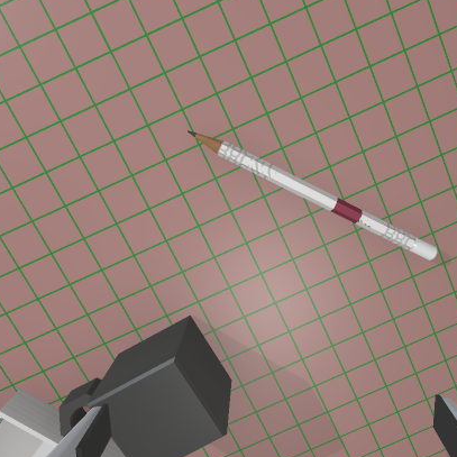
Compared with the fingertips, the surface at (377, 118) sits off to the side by 2 inches right.
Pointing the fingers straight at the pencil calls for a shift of 1 inch right and 2 inches up.
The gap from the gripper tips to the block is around 3 inches.
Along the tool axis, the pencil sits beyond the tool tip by 3 inches.
